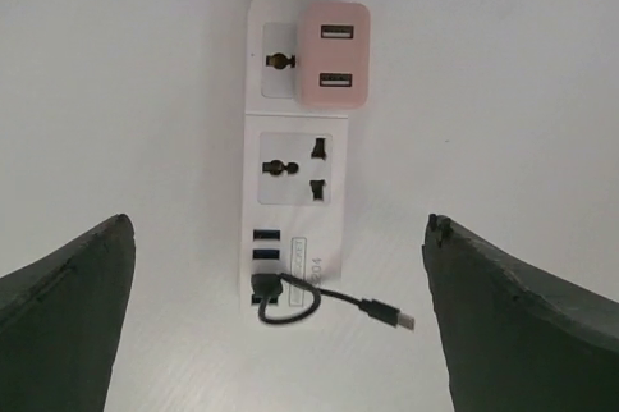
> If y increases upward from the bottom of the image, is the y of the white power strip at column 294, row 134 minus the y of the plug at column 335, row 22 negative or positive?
negative
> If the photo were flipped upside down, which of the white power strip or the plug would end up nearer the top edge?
the white power strip
